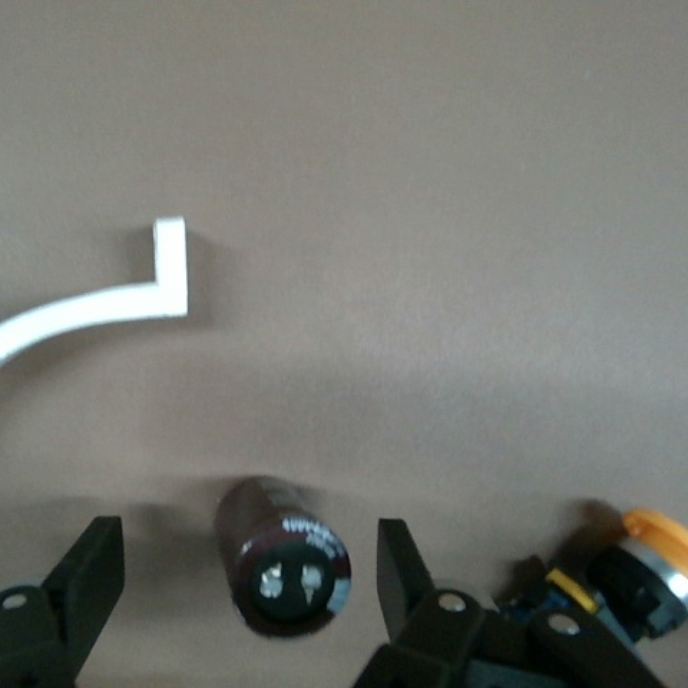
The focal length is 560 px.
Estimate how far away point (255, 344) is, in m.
0.17
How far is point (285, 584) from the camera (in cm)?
13.0
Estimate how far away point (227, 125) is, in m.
0.17
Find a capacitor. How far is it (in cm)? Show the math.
Location: (284, 559)
Opposite edges: (226, 570), (339, 539)
Size in pixels = √((339 - 226)² + (570 - 539)²) = 117 px
Physical size ≈ 2.8 cm
Distance = focal length · physical size / size in pixels = 560 · 2.8 / 117 = 13.4 cm
